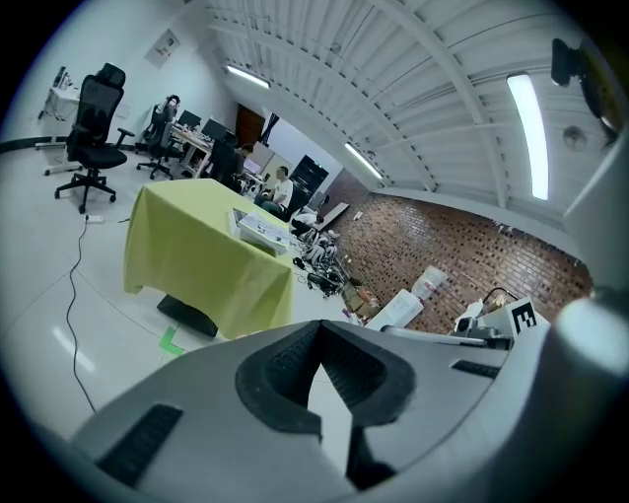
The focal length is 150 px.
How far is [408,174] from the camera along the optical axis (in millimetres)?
2914

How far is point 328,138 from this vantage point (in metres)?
3.562

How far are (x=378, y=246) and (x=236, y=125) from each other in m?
6.800

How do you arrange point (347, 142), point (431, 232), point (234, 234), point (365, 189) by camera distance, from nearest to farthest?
point (234, 234) → point (431, 232) → point (347, 142) → point (365, 189)

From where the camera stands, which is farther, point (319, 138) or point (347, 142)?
point (319, 138)

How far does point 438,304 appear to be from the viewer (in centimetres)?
161.3

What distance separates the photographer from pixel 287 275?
559mm

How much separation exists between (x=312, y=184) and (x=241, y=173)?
19.044ft

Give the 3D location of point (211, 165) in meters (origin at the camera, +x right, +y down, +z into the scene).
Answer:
(-1.532, -1.273, 1.768)

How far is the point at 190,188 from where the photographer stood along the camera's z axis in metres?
0.516

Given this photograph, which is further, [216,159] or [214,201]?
[216,159]

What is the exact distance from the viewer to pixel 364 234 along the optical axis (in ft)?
12.461

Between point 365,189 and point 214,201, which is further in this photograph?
point 365,189

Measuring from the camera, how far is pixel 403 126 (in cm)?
181.4

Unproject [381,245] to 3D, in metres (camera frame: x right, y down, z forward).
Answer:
(1.459, -0.138, 3.102)

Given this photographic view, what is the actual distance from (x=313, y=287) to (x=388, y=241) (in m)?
1.927

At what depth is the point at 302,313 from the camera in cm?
163.2

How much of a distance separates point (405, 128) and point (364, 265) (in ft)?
9.172

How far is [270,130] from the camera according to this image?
5.486 m

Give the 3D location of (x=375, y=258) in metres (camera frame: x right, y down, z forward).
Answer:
(1.295, 0.161, 3.050)

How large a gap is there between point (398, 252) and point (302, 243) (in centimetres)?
221.2

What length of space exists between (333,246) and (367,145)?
9.145 feet

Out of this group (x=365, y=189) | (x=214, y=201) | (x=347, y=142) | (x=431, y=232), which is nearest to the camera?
(x=214, y=201)
